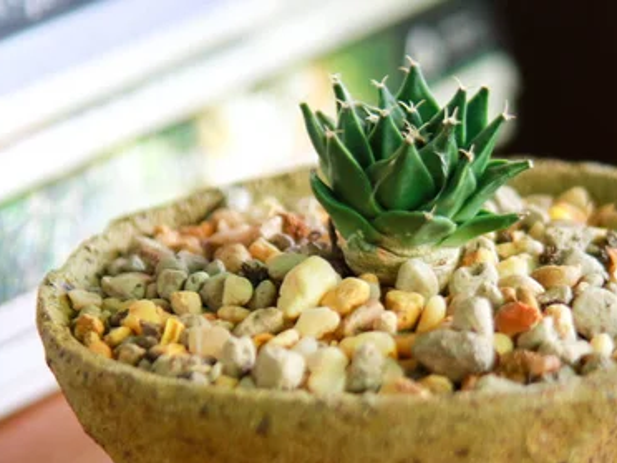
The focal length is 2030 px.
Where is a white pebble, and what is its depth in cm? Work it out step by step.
Position in the image: (306, 286)
Edge pixels: (281, 309), (329, 264)
Span in pixels = √((329 − 281)² + (309 − 264)²) = 66 px
Real span ≈ 1.1 cm
Depth = focal length × real span ÷ span in pixels = 2030 × 1.1 ÷ 66 = 33.8 cm
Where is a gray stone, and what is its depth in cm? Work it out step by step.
Position in the image: (455, 352)
Edge pixels: (412, 349), (495, 357)
Span in pixels = √((495 − 412)² + (357 − 349)²) = 83 px
Real span ≈ 1.3 cm
Depth = focal length × real span ÷ span in pixels = 2030 × 1.3 ÷ 83 = 31.8 cm
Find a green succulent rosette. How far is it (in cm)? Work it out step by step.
Position in the image: (410, 166)
Edge pixels: (315, 150), (529, 166)
Span in pixels = √((529 − 315)² + (166 − 150)²) = 215 px
Real span ≈ 3.5 cm
Depth = focal length × real span ÷ span in pixels = 2030 × 3.5 ÷ 215 = 33.0 cm
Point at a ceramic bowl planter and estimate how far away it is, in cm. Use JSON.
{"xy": [427, 455], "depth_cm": 29.5}
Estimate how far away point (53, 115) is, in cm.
43.7
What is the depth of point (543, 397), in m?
0.294
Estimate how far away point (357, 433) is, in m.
0.294
